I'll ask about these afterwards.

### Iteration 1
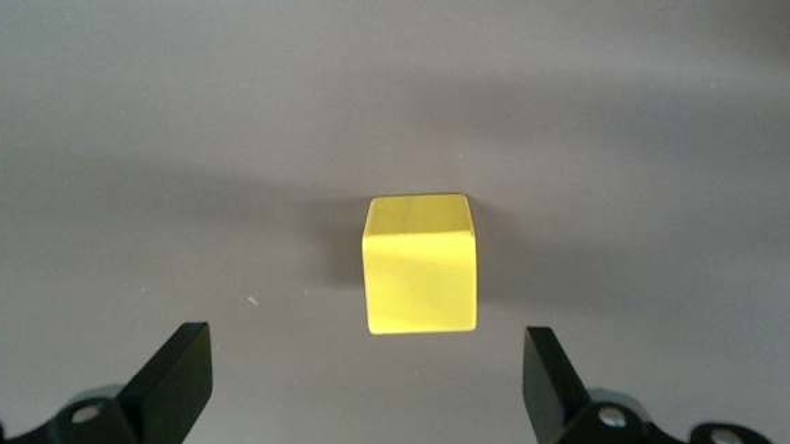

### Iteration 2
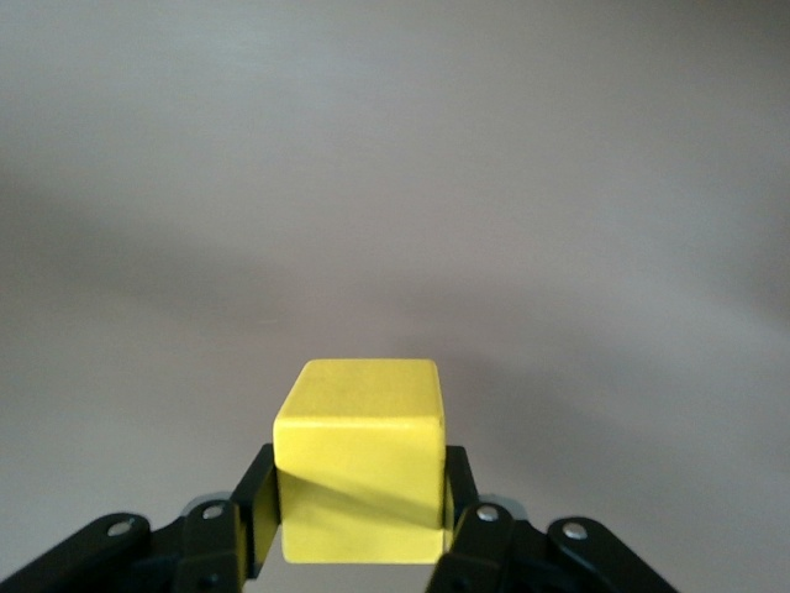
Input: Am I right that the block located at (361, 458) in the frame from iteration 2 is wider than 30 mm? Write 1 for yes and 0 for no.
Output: 1
